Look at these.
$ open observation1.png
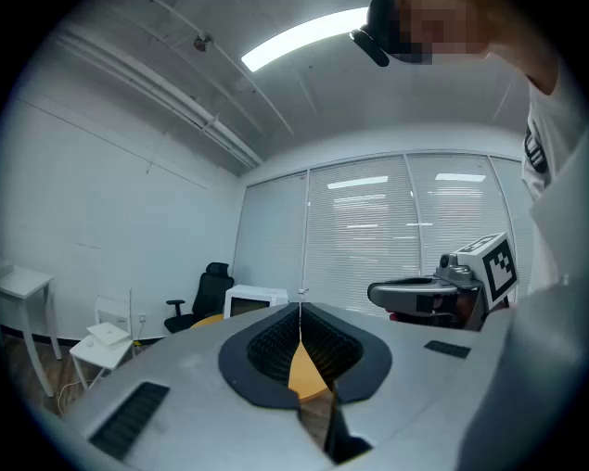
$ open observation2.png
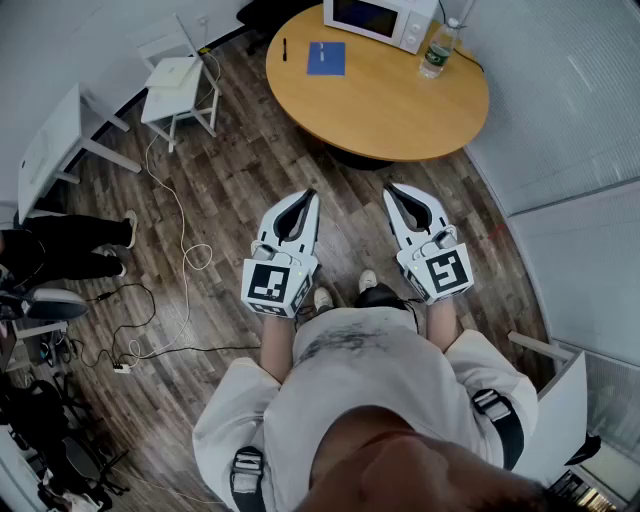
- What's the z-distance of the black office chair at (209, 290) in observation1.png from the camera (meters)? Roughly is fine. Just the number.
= 1.5
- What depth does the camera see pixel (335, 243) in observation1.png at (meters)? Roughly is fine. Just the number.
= 1.3
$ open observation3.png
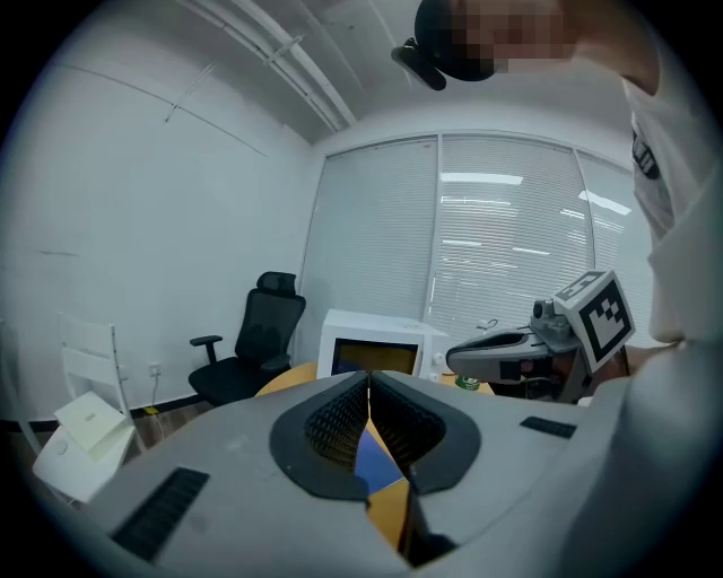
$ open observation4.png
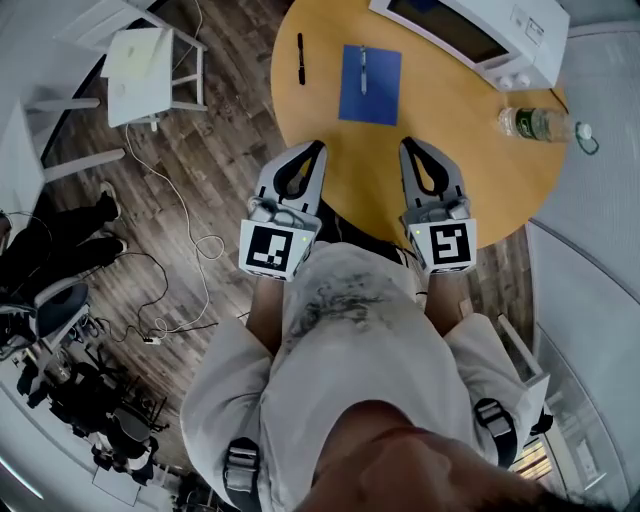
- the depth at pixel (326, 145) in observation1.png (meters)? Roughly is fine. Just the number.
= 1.6
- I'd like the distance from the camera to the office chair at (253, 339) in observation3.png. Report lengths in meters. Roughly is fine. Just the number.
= 1.1
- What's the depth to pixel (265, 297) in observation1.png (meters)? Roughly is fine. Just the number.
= 0.9
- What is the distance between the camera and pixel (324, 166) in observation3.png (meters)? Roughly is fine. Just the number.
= 1.5
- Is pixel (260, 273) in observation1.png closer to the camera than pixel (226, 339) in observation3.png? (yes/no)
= no
